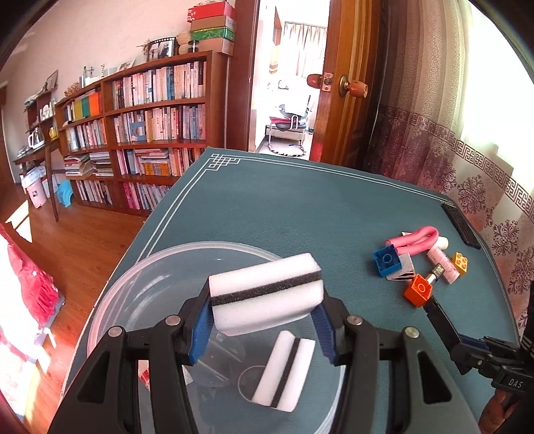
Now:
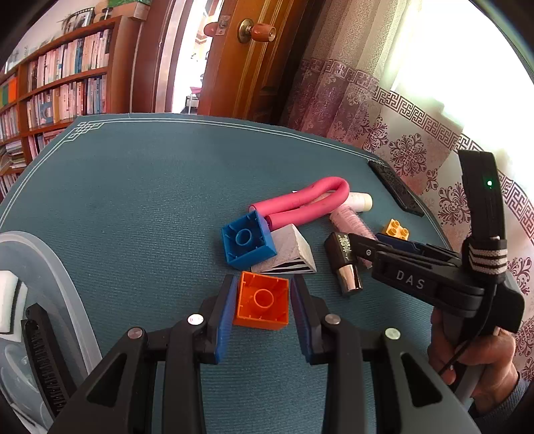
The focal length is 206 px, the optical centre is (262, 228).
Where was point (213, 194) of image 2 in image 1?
[355, 231]
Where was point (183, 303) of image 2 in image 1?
[355, 294]
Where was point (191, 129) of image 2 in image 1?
[319, 176]
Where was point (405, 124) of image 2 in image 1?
[469, 167]
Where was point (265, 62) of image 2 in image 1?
[355, 109]
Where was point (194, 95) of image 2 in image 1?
[273, 125]
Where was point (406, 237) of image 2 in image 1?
[465, 265]
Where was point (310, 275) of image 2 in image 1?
hidden
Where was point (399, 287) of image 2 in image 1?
moved
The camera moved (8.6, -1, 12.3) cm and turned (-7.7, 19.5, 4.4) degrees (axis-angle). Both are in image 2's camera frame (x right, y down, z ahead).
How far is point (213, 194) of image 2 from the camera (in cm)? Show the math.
In image 1: (355, 231)
Lens distortion: too large to triangulate
Depth ≈ 20.5 cm
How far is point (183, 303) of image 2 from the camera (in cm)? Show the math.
In image 1: (355, 294)
Lens distortion: too large to triangulate
Depth ≈ 12.3 cm
